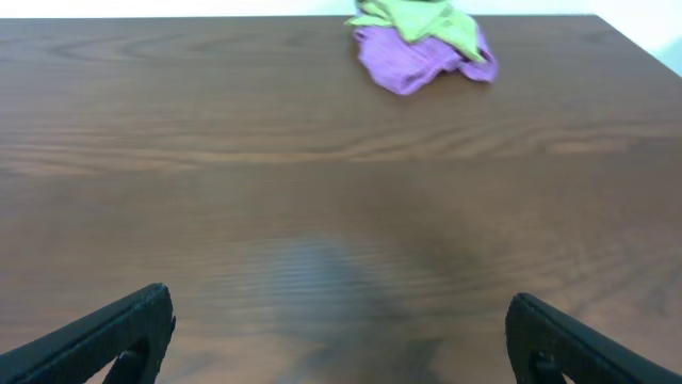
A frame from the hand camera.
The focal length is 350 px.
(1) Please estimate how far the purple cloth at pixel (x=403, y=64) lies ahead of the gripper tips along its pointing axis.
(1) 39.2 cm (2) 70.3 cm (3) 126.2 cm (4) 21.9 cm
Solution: 1
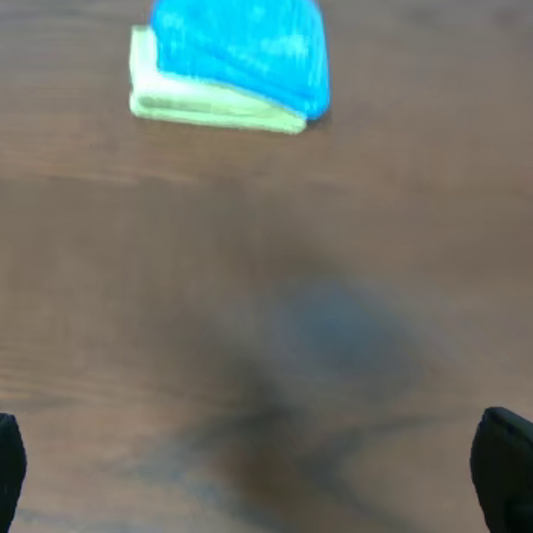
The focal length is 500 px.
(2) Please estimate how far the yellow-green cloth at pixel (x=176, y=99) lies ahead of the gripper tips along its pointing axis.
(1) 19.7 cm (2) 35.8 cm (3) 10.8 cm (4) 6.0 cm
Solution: 2
